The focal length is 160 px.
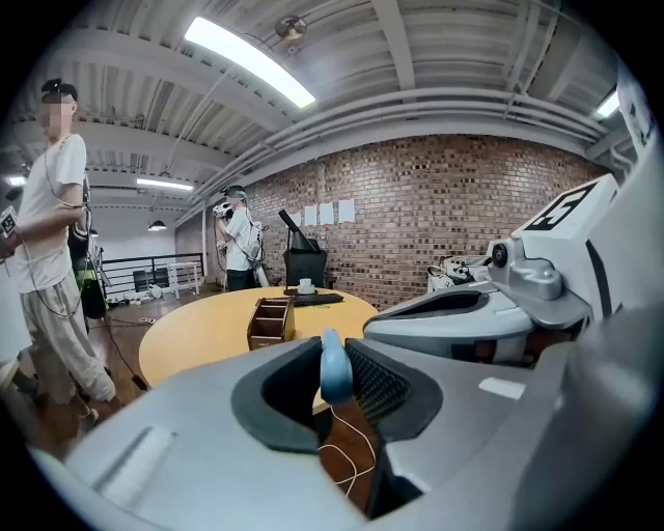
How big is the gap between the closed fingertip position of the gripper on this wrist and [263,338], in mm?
354

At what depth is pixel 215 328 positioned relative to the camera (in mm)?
490

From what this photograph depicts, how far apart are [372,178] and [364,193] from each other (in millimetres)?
213

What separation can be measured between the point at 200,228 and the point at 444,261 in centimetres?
558.3

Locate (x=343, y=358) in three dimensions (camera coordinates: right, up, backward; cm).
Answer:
(0.8, -6.1, -9.1)

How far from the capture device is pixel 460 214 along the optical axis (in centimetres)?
138.6

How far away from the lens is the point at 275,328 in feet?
1.368

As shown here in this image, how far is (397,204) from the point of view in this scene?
1.684 metres

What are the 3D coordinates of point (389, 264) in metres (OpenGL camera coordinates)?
(0.685, -0.022, -1.798)

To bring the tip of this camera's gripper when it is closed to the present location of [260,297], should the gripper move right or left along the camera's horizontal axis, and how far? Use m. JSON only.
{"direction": "left", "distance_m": 0.445}

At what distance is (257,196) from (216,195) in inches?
78.24

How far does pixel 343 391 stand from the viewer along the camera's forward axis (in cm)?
7.9

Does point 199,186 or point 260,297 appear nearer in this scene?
point 260,297

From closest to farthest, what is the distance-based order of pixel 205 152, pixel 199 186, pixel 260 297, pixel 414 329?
pixel 414 329, pixel 260 297, pixel 205 152, pixel 199 186

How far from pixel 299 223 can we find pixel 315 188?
58.4 cm

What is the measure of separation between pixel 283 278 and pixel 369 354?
2650mm

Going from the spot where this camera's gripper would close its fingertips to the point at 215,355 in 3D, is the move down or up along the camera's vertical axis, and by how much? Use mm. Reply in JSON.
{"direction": "down", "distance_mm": 207}

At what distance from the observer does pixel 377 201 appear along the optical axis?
1.790 metres

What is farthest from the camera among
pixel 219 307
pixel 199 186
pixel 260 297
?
pixel 199 186

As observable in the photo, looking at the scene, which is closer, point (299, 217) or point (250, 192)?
point (299, 217)

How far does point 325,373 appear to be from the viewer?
0.085 m

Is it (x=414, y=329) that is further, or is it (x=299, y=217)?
(x=299, y=217)

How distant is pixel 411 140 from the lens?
1508 millimetres

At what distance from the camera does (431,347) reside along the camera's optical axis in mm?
70

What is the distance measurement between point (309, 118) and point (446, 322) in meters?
2.335

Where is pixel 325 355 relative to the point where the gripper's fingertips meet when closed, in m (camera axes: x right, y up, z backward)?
(-0.012, -0.007, 0.016)

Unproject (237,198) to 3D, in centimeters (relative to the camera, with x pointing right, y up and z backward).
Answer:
(-103.0, 70.3, -147.8)
